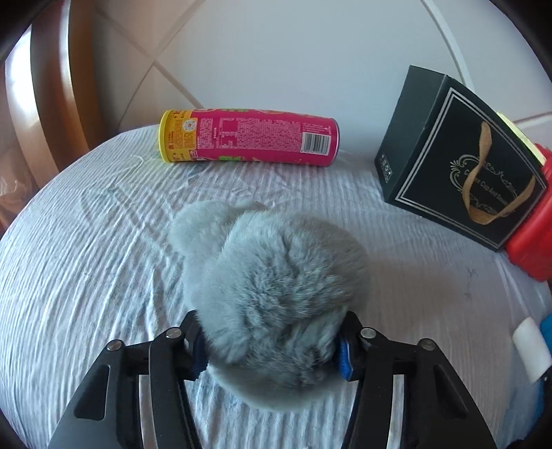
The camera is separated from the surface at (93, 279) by 13.9 cm.
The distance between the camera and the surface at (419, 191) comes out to 21.6 cm.
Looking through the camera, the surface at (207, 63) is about 25.3 cm away.
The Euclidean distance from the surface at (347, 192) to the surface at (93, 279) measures 29.0 cm.
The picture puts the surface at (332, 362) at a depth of 8.3 cm.
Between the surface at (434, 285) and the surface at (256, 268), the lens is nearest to the surface at (256, 268).
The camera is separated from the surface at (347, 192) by 24.7 cm.
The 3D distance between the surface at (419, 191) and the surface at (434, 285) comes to 11.7 cm.
